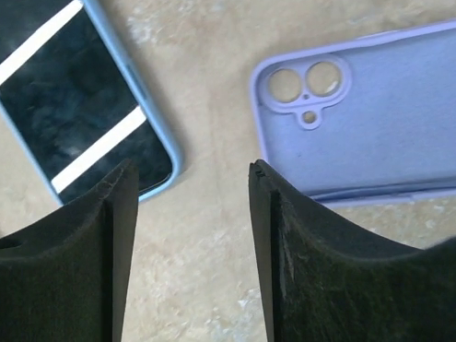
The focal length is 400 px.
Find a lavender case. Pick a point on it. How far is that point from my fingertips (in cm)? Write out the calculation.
Where the fingertips would meet: at (193, 168), depth ≈ 15.0 cm
Lavender case: at (447, 118), depth ≈ 17.5 cm
Forward = object depth − fingertip depth = 17.5 − 15.0 = 2.5 cm
Right of the fingertips ≈ 11.2 cm
Down from the fingertips ≈ -1.9 cm
Distance = √(forward² + right² + down²) = √(2.5² + 11.2² + (-1.9)²) = 11.6 cm
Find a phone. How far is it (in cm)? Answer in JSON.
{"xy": [31, 28], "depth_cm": 19.6}
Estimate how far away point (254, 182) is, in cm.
12.7
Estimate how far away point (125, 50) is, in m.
0.20
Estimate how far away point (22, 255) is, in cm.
6.2
